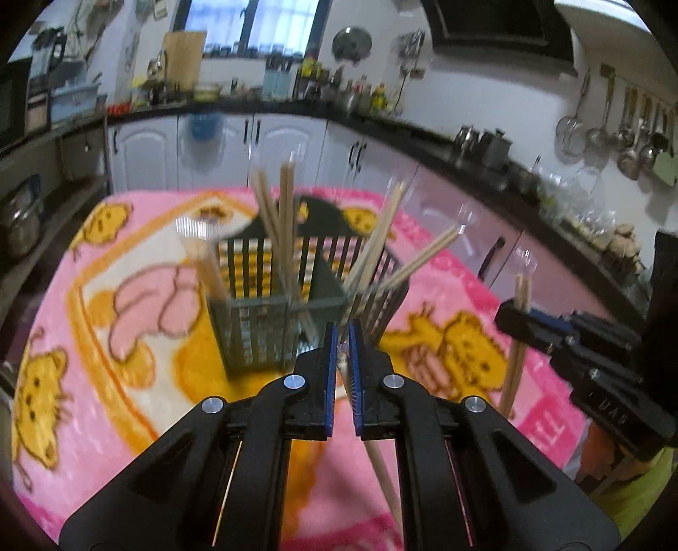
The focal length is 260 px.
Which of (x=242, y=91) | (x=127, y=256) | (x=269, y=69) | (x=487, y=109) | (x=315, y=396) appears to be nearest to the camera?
(x=315, y=396)

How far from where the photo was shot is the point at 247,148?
124.2cm

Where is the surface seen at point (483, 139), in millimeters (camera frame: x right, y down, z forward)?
(600, -541, 863)

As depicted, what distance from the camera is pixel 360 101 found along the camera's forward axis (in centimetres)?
128.8

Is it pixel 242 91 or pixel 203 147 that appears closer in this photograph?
pixel 203 147

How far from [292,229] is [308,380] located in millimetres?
155

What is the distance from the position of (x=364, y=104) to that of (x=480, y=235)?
3.877 ft

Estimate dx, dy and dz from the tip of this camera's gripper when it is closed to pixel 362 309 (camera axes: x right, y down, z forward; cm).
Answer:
(2.2, 0.2, 11.0)

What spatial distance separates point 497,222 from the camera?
1.630 ft

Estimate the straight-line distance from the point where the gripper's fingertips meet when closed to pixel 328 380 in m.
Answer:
0.051

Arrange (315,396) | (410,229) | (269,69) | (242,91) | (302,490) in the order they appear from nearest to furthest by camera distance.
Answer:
(315,396) < (302,490) < (410,229) < (242,91) < (269,69)

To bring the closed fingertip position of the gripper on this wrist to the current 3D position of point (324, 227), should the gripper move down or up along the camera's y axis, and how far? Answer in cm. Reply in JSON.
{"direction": "up", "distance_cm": 7.6}

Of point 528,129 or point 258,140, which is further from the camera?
point 258,140

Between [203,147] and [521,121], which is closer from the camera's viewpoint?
[521,121]

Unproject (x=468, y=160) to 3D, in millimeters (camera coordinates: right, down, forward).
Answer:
(469, -396, 803)

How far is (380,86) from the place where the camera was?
1540 millimetres

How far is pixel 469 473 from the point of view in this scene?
4.7 centimetres

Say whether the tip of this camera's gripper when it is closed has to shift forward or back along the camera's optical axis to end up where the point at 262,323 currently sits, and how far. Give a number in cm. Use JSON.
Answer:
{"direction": "forward", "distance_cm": 7.3}

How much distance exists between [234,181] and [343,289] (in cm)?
136.7

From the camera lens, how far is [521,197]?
1.581ft

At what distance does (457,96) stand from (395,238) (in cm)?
116.5

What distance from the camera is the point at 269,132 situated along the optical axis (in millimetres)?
1230

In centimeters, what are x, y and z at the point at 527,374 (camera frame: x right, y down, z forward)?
(29.6, 16.4, 30.7)

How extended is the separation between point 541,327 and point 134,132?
1.611 meters

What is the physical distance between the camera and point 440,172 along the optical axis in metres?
0.620

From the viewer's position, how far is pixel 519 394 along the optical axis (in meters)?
0.275

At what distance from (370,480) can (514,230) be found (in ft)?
1.705
